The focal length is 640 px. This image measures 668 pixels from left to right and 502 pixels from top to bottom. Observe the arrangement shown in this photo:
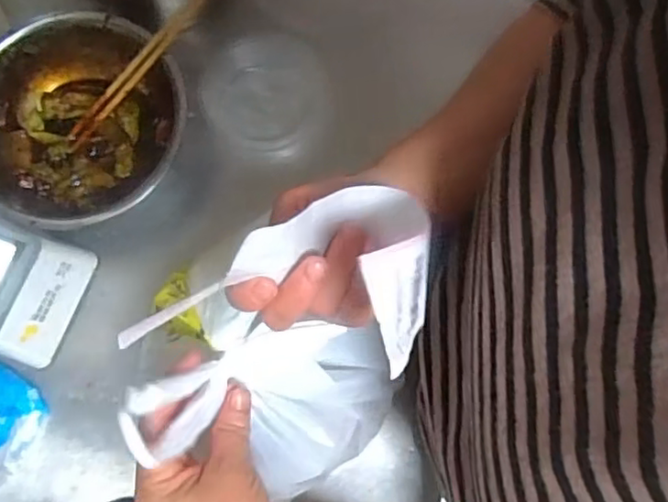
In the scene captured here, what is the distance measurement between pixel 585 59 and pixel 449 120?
0.397 ft

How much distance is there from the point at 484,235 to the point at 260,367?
167 mm

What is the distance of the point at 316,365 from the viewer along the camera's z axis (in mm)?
403

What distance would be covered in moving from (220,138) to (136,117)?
77 millimetres

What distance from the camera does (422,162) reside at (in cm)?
37.9

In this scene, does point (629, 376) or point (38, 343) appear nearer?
point (629, 376)

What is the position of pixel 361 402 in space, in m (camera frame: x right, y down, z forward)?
(0.018, 0.099, 0.427)

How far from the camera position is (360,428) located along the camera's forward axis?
17.16 inches

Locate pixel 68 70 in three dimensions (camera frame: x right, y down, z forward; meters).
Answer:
(-0.238, -0.162, 0.561)

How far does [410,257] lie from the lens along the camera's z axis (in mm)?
276

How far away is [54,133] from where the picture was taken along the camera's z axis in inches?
22.26

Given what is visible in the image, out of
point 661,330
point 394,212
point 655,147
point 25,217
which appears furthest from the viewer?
point 25,217

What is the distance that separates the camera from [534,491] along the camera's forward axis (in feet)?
0.791

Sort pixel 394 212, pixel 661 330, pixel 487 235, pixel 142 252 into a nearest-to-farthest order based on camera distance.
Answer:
pixel 661 330 → pixel 487 235 → pixel 394 212 → pixel 142 252

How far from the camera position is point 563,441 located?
0.743 ft

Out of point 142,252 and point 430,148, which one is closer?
point 430,148

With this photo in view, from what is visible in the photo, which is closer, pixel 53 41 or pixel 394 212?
pixel 394 212

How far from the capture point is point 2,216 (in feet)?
1.596

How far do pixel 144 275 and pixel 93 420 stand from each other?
127 mm

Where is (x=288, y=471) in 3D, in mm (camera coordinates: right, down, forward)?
(-29, 139, 414)

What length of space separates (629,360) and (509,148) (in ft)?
0.393

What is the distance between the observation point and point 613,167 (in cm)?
24.4

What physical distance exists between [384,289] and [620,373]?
0.095 meters
